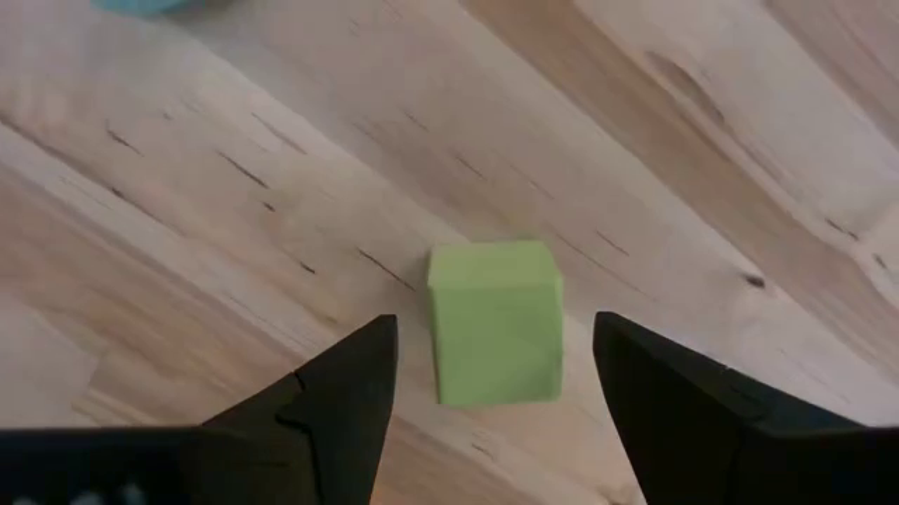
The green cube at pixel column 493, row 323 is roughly 3.0 centimetres across.
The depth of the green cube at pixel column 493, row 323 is 10.0 centimetres.
